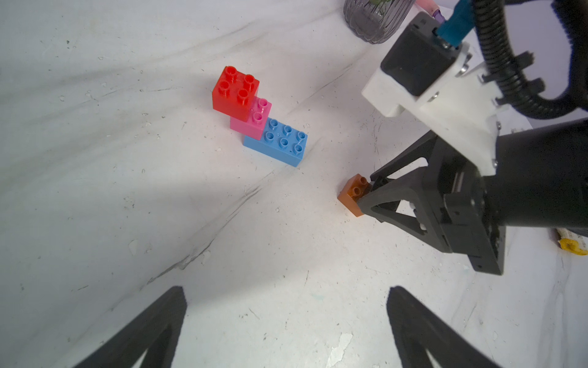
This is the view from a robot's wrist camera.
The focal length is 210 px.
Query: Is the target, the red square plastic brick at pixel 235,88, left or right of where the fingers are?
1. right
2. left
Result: 2
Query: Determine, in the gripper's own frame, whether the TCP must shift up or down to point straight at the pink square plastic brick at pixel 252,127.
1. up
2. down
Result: 1
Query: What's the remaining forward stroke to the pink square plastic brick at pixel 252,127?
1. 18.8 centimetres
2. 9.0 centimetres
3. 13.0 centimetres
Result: 3
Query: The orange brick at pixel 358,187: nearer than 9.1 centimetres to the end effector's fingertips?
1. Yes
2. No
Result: 2
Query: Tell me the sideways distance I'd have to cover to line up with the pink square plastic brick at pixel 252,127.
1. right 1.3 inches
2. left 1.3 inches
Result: 2
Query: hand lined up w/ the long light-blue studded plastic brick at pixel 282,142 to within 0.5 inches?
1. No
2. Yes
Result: 1
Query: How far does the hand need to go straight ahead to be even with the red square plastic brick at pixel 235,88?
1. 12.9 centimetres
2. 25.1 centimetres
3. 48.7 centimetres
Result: 1
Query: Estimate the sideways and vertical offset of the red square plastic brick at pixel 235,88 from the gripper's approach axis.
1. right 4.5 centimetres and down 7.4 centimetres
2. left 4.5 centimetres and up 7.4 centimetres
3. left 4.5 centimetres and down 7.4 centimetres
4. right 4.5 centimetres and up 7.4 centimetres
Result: 2
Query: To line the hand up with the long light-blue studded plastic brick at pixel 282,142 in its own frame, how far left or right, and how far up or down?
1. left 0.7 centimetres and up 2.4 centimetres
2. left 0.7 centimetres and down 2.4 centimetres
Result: 1
